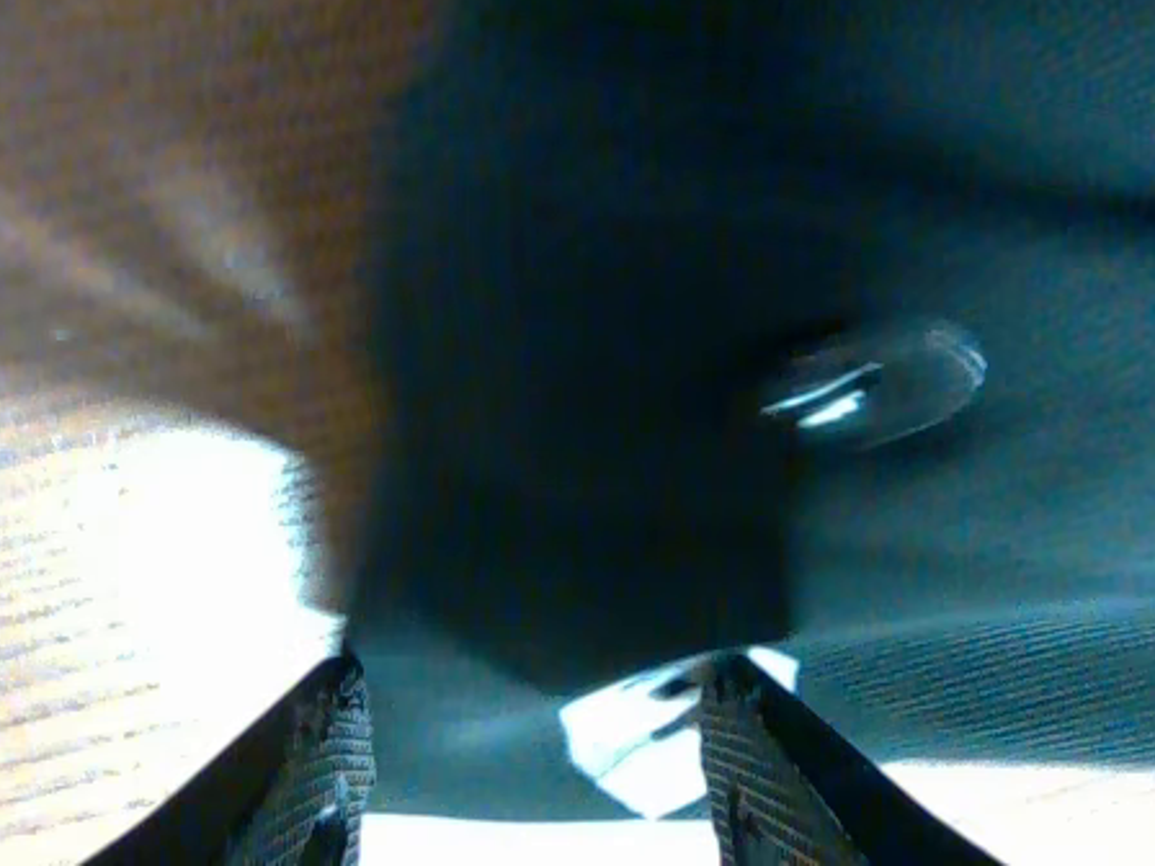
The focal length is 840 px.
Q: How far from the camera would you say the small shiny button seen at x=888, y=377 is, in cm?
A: 13.5 cm, roughly.
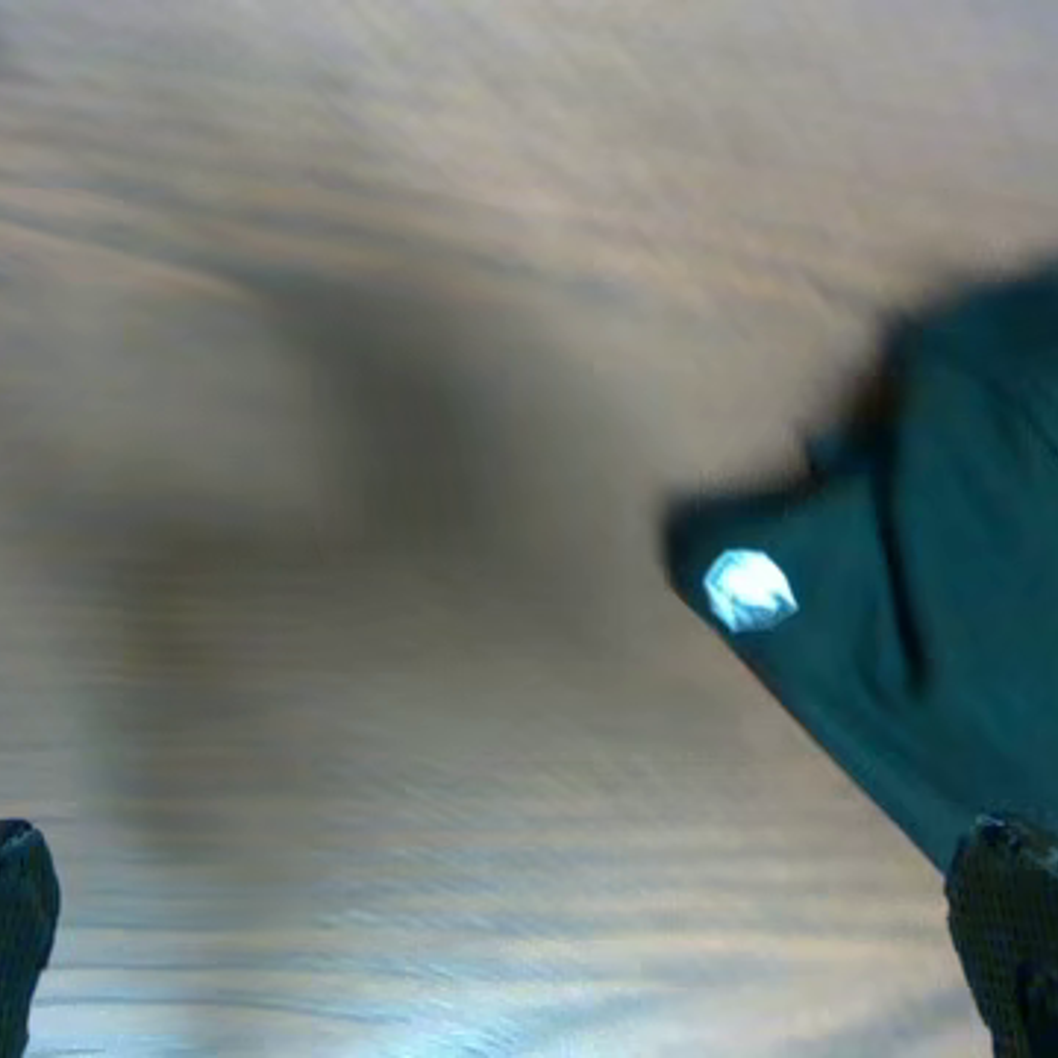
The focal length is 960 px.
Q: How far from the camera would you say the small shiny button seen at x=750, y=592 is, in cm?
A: 25.0 cm, roughly.
